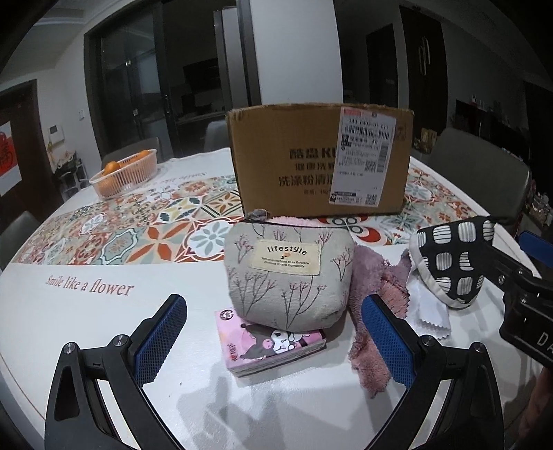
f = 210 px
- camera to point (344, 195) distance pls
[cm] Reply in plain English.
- The estimated depth of point (344, 195) from the camera is 26cm.
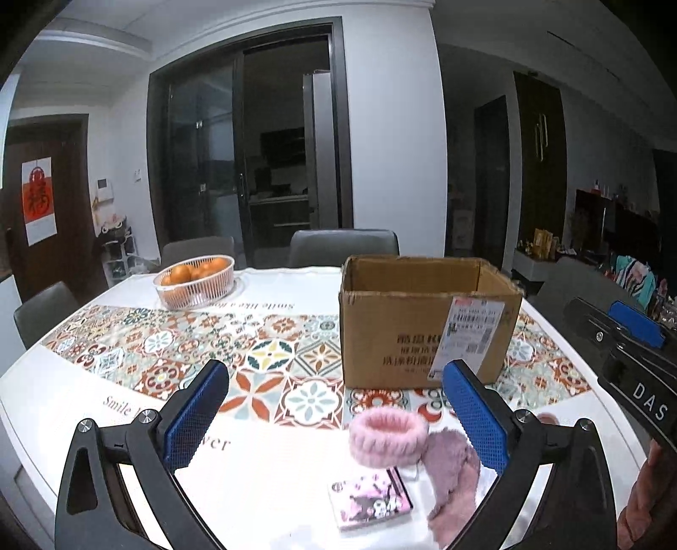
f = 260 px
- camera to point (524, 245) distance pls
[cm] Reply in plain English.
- The estimated depth of point (524, 245) from the camera is 204cm.
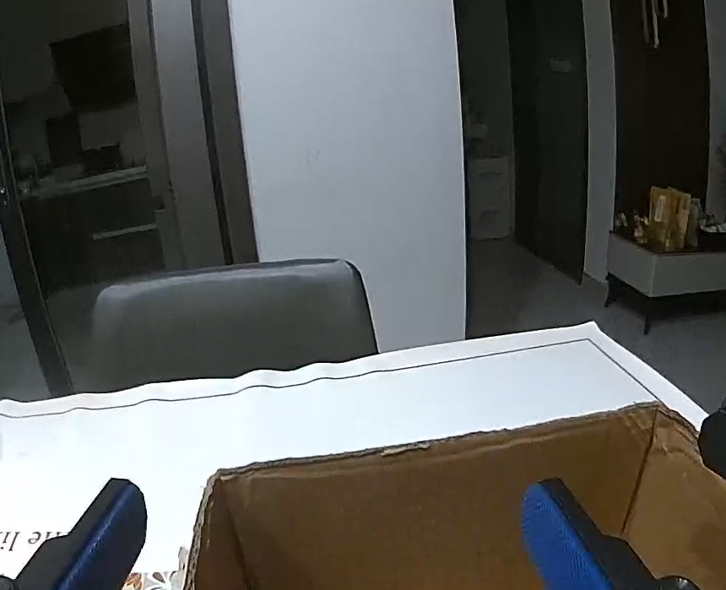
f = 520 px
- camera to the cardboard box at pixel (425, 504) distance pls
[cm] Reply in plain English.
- The estimated depth of the cardboard box at pixel (425, 504) from the camera is 23cm.
